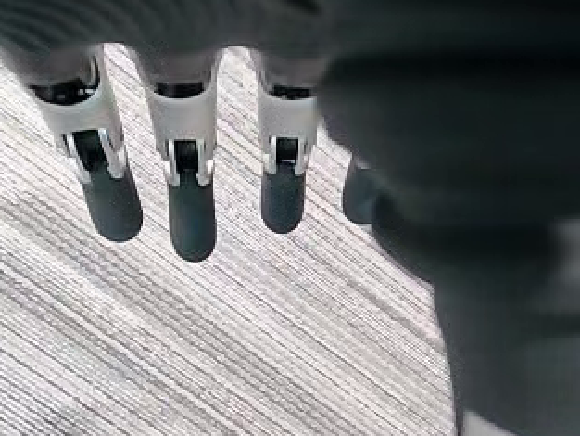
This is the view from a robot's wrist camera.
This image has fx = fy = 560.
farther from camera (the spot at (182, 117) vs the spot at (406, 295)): The spot at (406, 295)
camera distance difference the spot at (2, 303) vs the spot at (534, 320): 13.9 inches
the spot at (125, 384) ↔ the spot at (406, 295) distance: 10.8 inches
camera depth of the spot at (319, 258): 20.5 inches
